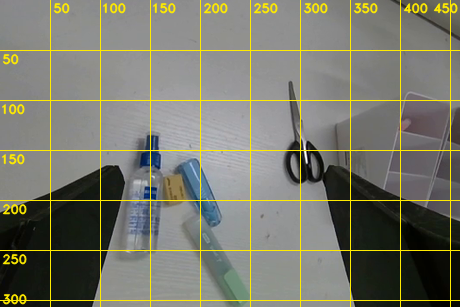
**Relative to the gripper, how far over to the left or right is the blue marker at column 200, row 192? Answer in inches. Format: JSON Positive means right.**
{"right_in": -1.4}

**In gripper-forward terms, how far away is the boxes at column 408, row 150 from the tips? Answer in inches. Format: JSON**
{"estimate_in": 8.6}

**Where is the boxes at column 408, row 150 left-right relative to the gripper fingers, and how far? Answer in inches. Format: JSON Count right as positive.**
{"right_in": 10.3}

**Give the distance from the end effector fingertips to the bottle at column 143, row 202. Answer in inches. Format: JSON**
{"estimate_in": 9.0}

